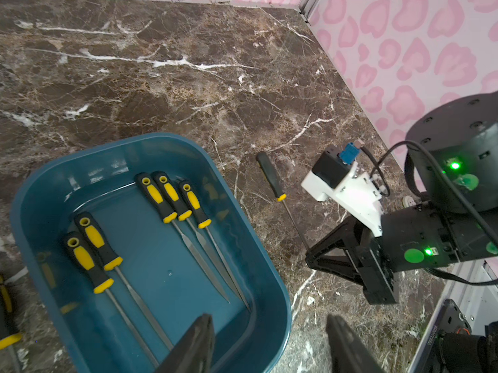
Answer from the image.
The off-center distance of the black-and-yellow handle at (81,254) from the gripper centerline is 17.8cm left.
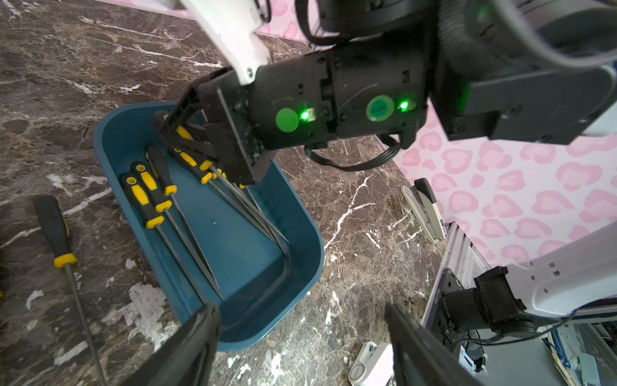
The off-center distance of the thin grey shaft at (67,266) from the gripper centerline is 20.1cm left.
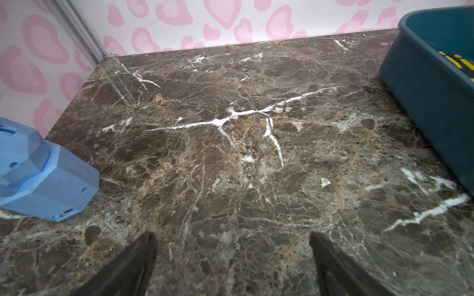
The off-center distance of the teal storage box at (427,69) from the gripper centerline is 20.9cm right.
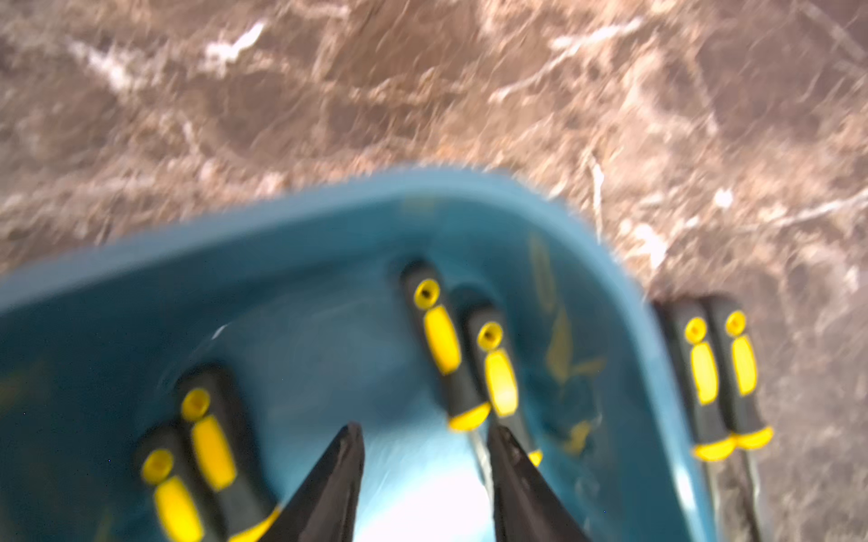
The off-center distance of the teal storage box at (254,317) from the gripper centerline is 6.6cm left.
